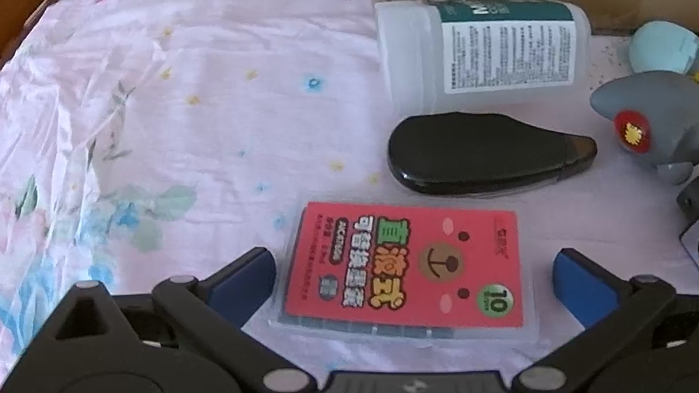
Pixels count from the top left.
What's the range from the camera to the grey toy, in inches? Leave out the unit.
6
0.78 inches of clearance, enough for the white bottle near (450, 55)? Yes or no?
no
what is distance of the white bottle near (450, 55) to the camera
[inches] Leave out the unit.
6
